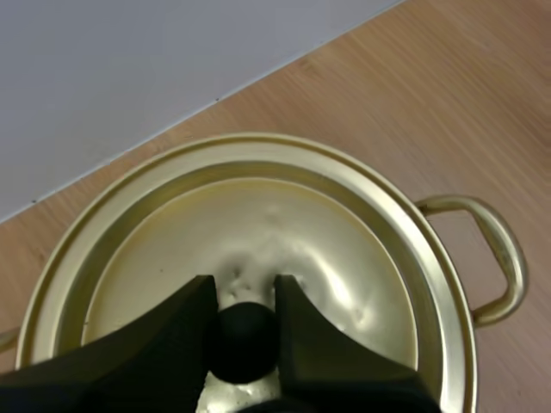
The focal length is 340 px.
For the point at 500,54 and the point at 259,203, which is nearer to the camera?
the point at 259,203

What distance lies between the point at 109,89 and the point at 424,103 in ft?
0.704

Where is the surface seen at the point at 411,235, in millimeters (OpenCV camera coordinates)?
(52, 12, 133)

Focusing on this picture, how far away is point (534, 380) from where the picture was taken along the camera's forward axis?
19.9cm

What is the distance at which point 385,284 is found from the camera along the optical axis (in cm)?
13.6

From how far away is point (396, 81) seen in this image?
25.7 centimetres

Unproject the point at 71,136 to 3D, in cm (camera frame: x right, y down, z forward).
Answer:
(-11.9, -3.9, 18.8)

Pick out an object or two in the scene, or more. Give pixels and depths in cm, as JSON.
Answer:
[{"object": "golden metal lid", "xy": [302, 233], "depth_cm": 14.2}]

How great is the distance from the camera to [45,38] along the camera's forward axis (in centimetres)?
14.0

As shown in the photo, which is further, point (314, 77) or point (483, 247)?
point (314, 77)

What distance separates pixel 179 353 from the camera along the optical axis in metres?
0.088

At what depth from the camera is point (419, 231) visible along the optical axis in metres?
0.133

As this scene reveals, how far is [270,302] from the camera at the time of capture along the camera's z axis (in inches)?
5.39

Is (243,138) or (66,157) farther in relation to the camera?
(66,157)

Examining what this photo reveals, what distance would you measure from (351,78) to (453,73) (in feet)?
0.272

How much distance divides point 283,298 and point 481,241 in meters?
0.181

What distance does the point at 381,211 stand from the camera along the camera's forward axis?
137mm

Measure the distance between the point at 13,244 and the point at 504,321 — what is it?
31.0cm
